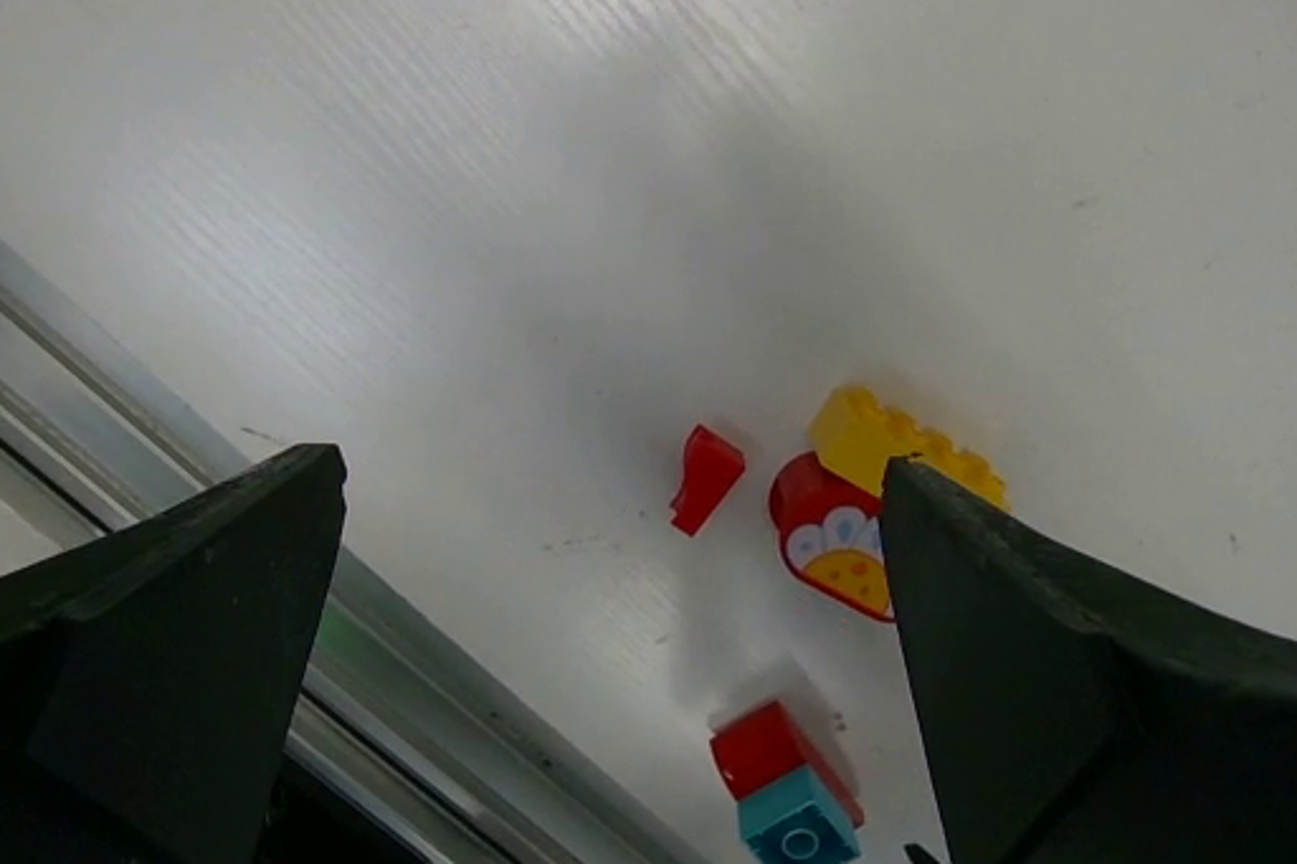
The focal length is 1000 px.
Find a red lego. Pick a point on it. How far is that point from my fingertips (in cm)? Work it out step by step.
Where the fingertips would meet: at (605, 475), depth ~ 14.9 cm
Red lego: at (715, 462), depth ~ 33.9 cm
Forward = object depth - fingertip depth = 33.9 - 14.9 = 19.0 cm
Right of the fingertips ~ 3.0 cm
Down from the fingertips ~ 1.7 cm
Distance = sqrt(forward**2 + right**2 + down**2) = sqrt(19.0**2 + 3.0**2 + 1.7**2) = 19.3 cm
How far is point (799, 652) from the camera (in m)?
0.378
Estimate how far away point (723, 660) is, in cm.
37.9
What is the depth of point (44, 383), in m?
0.355
